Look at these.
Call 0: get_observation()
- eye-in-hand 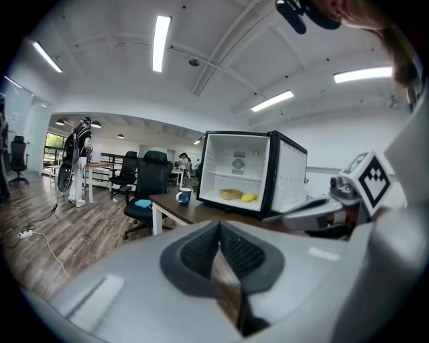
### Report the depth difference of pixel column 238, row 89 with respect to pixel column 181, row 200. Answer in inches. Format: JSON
{"answer_in": 73.9}

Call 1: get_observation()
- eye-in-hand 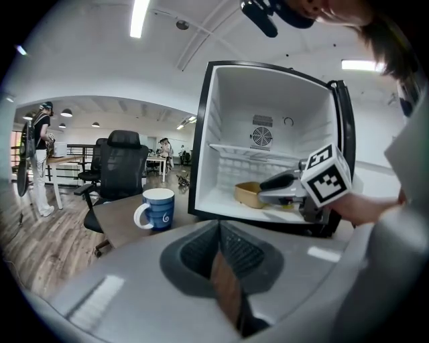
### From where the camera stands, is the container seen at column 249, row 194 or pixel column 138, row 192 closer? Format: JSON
{"answer": "container seen at column 249, row 194"}

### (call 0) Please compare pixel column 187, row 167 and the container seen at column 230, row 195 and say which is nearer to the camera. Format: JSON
{"answer": "container seen at column 230, row 195"}

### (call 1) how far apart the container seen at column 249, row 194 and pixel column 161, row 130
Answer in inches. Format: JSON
{"answer_in": 201.7}

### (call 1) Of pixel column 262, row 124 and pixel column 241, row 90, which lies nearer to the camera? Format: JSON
{"answer": "pixel column 241, row 90"}

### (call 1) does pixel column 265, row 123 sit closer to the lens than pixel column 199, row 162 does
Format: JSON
{"answer": false}

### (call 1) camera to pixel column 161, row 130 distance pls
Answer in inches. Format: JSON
{"answer_in": 165.4}

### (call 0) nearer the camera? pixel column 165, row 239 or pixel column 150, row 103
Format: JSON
{"answer": "pixel column 165, row 239"}

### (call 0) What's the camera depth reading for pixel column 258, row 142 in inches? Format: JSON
{"answer_in": 24.4}

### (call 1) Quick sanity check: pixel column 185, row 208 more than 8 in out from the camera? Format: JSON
{"answer": true}

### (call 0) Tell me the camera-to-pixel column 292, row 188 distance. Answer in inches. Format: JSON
{"answer_in": 22.0}

